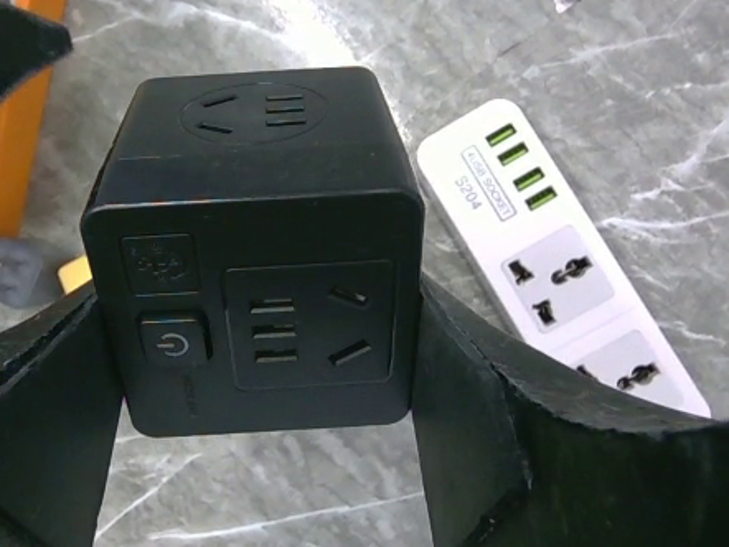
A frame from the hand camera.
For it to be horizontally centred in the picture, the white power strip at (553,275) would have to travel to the left.
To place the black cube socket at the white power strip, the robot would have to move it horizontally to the right in the image.
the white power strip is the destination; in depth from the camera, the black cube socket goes farther
